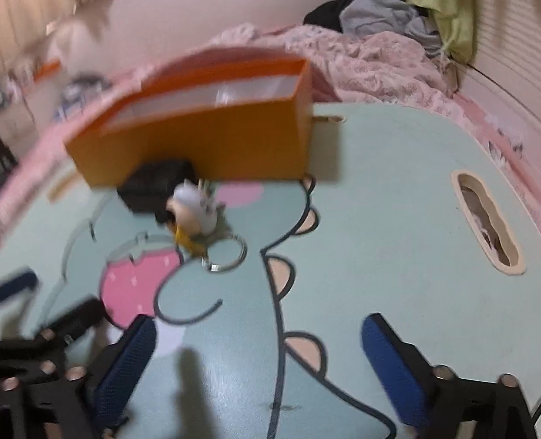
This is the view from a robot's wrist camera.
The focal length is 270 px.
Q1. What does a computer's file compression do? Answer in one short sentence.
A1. It makes files take up less storage space.

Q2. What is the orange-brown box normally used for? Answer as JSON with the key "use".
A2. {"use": "storing small items"}

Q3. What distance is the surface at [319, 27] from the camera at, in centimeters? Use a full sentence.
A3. The image puts the surface at [319, 27] at a depth of 85.2 centimetres.

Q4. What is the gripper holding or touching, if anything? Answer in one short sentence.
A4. The gripper is not holding anything; its jaws are open and apart.

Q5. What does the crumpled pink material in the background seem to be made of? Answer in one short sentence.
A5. It seems to be made of fabric.

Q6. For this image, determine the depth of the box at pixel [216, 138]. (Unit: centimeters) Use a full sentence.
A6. The image puts the box at pixel [216, 138] at a depth of 18.3 centimetres.

